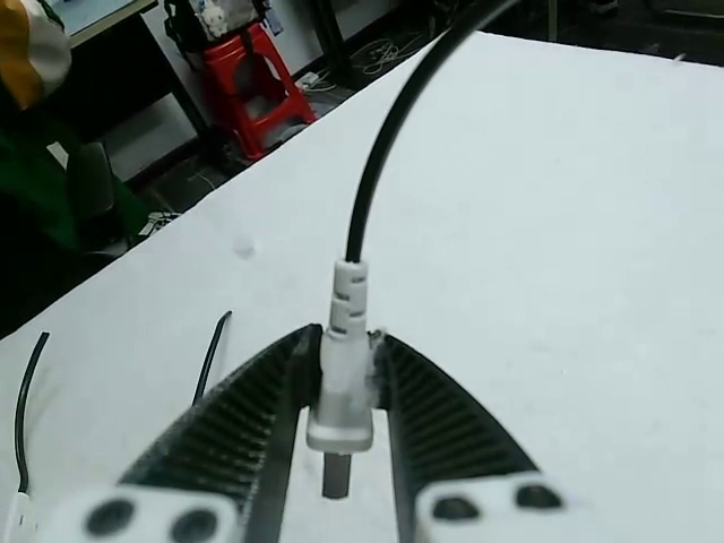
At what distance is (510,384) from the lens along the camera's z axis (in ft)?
0.911

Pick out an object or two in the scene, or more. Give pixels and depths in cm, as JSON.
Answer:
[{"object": "white plug", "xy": [341, 406], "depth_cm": 12.4}]

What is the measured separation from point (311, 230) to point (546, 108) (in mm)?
212

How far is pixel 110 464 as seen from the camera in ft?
1.098

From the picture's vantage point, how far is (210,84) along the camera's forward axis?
1377mm

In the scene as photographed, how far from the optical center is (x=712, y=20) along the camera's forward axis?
3.772ft

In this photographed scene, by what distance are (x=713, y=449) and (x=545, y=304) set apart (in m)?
0.105

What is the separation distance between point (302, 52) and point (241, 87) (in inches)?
16.80

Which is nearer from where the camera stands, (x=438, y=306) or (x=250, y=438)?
(x=250, y=438)

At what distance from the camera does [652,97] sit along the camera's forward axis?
37.8cm

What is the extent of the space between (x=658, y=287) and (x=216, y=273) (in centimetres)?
31.1

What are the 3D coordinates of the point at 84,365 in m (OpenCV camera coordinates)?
(-0.211, 0.079, 0.401)

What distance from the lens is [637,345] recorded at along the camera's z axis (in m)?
0.268

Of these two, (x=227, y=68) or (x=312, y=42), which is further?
(x=312, y=42)

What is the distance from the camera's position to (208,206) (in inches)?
19.19

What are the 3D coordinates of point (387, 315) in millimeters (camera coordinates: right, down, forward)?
(20, 33, 335)

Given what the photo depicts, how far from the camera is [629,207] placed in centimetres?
32.4

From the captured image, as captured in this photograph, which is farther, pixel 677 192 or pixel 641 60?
pixel 641 60
